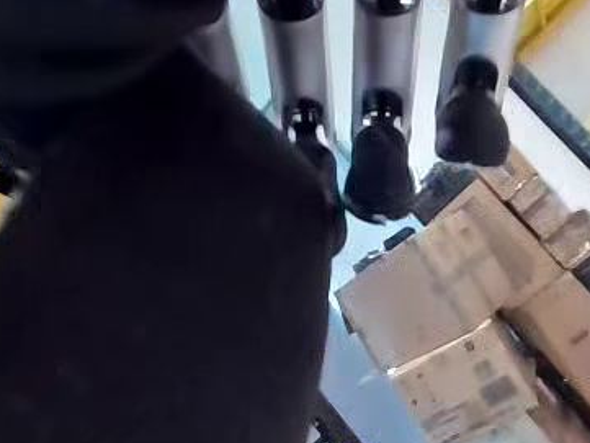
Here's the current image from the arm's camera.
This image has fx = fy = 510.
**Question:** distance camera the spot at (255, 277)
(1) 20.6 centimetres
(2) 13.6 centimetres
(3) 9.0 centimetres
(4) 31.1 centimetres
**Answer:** (3) 9.0 centimetres

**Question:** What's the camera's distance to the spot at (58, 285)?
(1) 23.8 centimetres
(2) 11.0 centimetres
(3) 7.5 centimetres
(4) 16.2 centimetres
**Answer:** (3) 7.5 centimetres

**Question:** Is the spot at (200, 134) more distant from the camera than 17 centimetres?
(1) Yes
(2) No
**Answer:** (2) No

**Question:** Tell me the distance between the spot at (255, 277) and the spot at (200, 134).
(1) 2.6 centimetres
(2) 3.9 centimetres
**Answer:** (1) 2.6 centimetres

